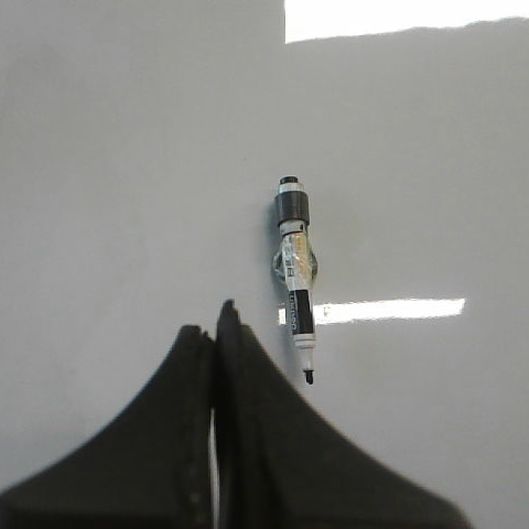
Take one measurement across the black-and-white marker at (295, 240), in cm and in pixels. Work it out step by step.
Physical size ≈ 11.5 cm
Endpoints: (295, 176), (295, 345)
Apparent size = 345 - 176 = 169 px
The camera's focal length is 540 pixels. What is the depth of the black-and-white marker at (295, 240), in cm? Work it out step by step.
Distance = focal length · physical size / apparent size = 540 · 11.5 / 169 = 36.7 cm
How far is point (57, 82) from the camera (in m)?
0.42
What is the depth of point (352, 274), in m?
0.38
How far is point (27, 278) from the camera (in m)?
0.39
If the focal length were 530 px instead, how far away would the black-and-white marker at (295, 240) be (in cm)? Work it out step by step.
Distance = focal length · physical size / apparent size = 530 · 11.5 / 169 = 36.1 cm
